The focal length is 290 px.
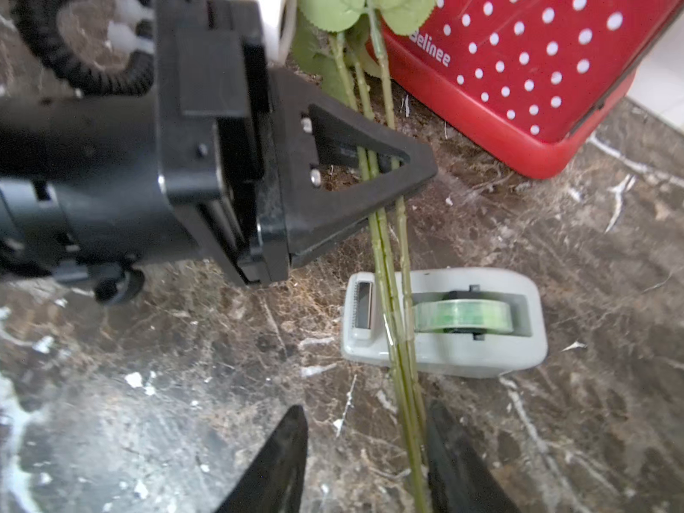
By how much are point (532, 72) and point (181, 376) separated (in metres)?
0.296

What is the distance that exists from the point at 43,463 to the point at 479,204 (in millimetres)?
328

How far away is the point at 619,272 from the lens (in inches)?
8.43

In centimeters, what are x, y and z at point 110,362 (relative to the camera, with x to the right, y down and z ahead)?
(-14.5, 6.3, 19.5)

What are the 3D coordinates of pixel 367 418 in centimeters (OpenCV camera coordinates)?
(1.7, 9.5, 18.1)

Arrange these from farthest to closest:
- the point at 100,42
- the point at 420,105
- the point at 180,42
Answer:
the point at 100,42
the point at 420,105
the point at 180,42

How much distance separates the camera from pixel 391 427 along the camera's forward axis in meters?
0.179

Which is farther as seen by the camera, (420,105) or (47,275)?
(420,105)

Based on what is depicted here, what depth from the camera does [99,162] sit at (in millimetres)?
89

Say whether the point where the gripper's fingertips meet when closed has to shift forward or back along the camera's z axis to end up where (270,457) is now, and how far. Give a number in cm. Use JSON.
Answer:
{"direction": "back", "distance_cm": 2.2}

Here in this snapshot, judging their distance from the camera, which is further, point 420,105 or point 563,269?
point 420,105

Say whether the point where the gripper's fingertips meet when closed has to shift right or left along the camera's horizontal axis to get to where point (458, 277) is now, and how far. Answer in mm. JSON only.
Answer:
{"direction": "right", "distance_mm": 62}

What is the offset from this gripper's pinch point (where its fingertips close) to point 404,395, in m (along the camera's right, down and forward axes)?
(0.018, 0.004, 0.024)

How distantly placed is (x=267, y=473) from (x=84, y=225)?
8.3cm

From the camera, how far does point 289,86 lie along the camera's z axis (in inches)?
4.47

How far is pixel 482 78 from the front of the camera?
0.690 feet

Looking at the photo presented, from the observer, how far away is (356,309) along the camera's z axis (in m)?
0.164

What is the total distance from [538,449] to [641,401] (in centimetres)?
8.4

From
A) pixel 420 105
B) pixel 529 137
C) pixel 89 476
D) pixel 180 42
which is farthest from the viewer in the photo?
pixel 420 105

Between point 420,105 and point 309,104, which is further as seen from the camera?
point 420,105

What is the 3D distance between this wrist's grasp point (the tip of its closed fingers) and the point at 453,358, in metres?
0.079

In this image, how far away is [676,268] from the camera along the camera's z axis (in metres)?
0.215

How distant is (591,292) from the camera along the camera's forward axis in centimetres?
20.9

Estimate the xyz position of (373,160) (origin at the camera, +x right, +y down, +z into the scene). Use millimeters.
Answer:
(16, -43, 136)

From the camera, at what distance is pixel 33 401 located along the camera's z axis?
7.40 inches

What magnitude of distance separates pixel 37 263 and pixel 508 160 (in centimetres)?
27.7

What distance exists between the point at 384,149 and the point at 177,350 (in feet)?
0.577
